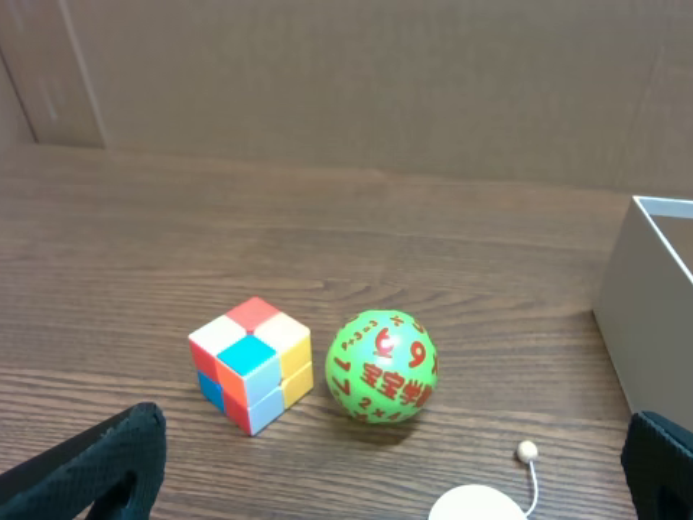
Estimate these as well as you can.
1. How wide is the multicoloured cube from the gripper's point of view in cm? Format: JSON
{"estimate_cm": 7.0}
